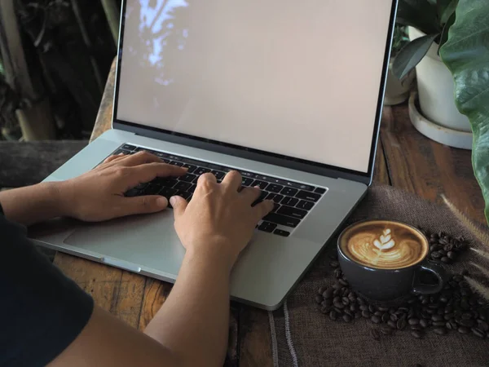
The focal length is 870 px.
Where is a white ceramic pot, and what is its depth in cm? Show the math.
Pixel: (437, 90)
Endpoints: (412, 27), (452, 129)
Apparent span = √((452 - 412)² + (129 - 27)²) = 110 px
True span ≈ 15.1 cm
Distance = focal length × true span / apparent span = 870 × 15.1 / 110 = 119.4 cm
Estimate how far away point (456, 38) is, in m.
0.823
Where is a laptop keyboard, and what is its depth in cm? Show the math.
Pixel: (270, 189)
Endpoints: (112, 153), (313, 207)
Apparent span = √((313 - 112)² + (207 - 153)²) = 208 px
True span ≈ 25.7 cm
Distance = focal length × true span / apparent span = 870 × 25.7 / 208 = 107.5 cm
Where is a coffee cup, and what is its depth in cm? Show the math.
Pixel: (386, 260)
Endpoints: (337, 242), (444, 280)
Apparent span = √((444 - 337)² + (280 - 242)²) = 114 px
True span ≈ 11.7 cm
Distance = focal length × true span / apparent span = 870 × 11.7 / 114 = 89.3 cm
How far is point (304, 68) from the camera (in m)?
1.069
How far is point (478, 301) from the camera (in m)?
0.904
